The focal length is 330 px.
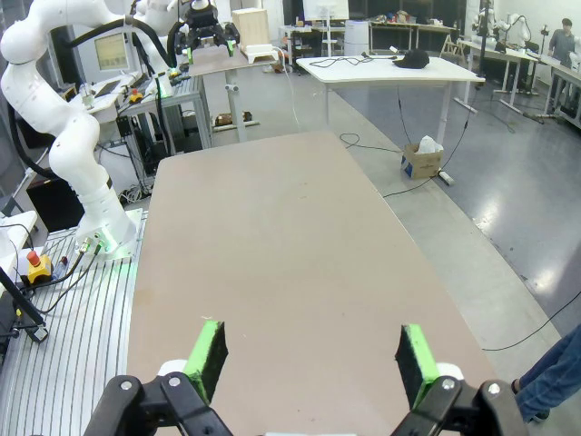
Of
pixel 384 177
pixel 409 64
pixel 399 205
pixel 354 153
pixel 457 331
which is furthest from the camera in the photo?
pixel 354 153

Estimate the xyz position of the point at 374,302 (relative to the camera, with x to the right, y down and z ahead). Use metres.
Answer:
(0.151, 0.129, 0.566)

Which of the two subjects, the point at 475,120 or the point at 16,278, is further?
the point at 475,120

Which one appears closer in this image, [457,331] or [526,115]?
[457,331]

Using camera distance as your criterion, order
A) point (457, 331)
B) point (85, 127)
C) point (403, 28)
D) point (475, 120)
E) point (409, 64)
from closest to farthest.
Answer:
point (457, 331), point (85, 127), point (409, 64), point (475, 120), point (403, 28)

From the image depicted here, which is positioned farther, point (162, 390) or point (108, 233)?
point (108, 233)

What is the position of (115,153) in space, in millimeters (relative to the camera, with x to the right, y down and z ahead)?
(-1405, -621, 2298)

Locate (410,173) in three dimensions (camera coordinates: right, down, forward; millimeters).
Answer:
(923, -442, 2361)

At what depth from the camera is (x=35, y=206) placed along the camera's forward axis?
1940mm

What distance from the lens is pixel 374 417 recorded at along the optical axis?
40.9 cm

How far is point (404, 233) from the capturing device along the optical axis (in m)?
0.693

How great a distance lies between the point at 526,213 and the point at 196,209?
7.730ft

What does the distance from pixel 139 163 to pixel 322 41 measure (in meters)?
3.943

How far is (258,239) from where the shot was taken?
0.713m

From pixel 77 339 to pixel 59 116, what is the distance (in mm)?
588

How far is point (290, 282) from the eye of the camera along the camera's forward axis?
2.018 feet

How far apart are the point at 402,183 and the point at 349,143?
0.749m

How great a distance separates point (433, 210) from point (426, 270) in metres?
1.672

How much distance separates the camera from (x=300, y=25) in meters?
4.719

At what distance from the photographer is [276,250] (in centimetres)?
68.4

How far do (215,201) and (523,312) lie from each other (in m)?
1.691

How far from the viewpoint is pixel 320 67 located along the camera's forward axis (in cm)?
182.9

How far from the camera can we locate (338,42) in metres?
4.873
